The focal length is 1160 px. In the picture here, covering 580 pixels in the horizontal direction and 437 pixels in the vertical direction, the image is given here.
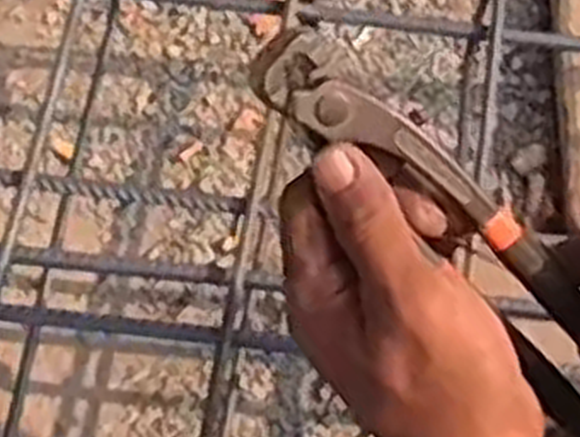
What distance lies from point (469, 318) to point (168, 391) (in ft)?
1.45

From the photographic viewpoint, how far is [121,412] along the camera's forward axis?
2.574 feet

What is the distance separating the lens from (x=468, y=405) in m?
0.37

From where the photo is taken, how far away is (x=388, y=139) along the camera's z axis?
0.39 m

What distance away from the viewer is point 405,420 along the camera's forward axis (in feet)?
1.24

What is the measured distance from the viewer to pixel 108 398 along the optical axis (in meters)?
0.79

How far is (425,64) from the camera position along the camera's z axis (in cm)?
85.2

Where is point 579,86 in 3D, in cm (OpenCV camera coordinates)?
(20.6, -9.4, 80.7)

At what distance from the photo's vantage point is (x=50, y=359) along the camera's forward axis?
79.9cm

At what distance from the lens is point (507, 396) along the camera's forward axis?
37.5 centimetres

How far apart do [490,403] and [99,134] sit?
530 mm

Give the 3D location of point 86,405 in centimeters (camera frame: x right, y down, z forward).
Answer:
(-13.3, 12.1, 78.5)

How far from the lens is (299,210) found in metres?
0.40

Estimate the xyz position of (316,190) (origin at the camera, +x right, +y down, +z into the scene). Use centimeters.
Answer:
(0.9, -1.0, 39.3)

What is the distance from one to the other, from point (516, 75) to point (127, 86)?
28.9 cm

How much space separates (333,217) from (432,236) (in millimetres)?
42

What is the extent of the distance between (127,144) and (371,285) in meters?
0.49
